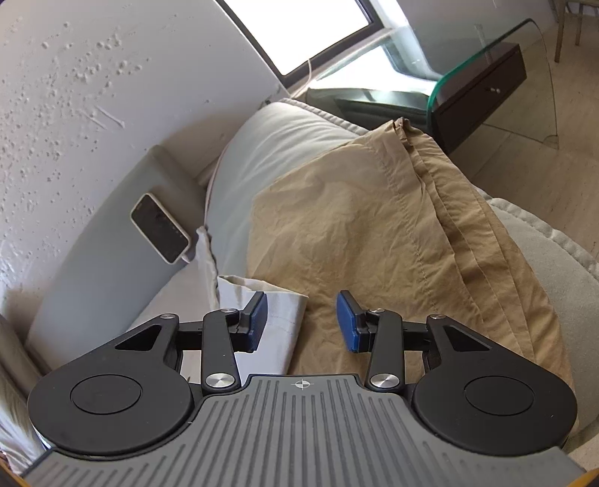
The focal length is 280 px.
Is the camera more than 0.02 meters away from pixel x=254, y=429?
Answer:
yes
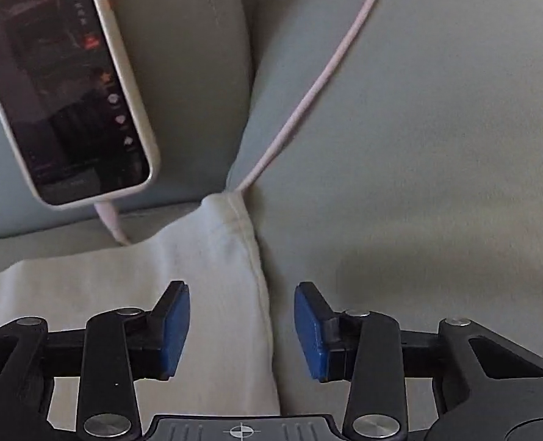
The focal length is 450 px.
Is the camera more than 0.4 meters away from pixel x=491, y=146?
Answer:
no
